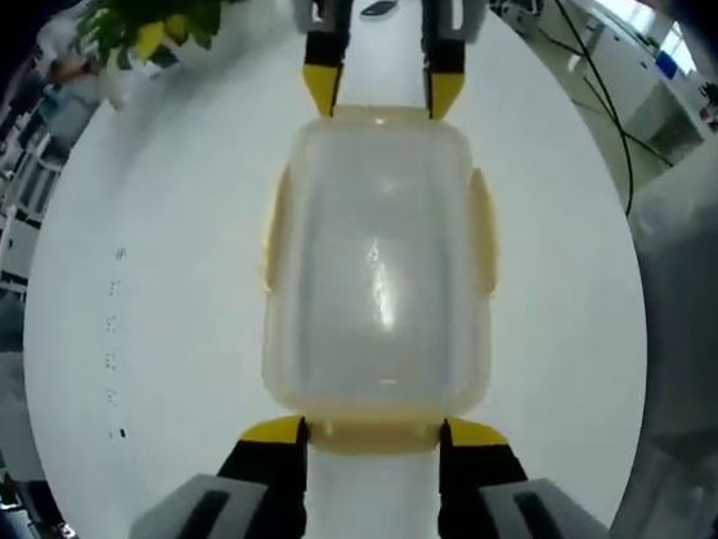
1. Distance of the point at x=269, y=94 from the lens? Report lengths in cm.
27.3 cm
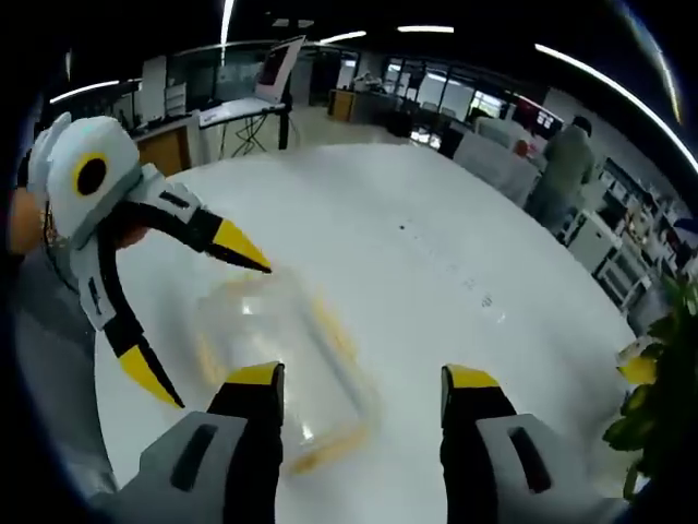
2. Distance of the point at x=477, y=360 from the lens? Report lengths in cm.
25.5 cm
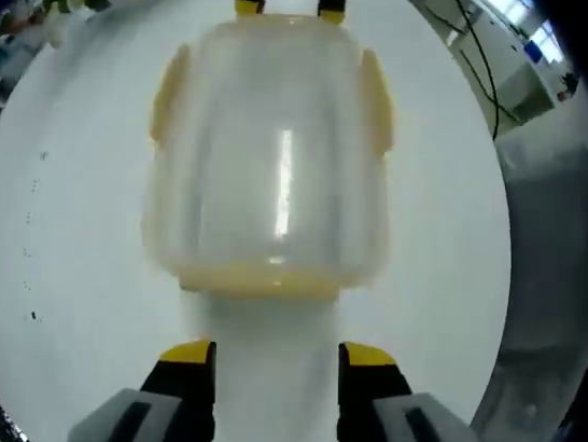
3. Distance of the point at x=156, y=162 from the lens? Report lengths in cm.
15.6 cm
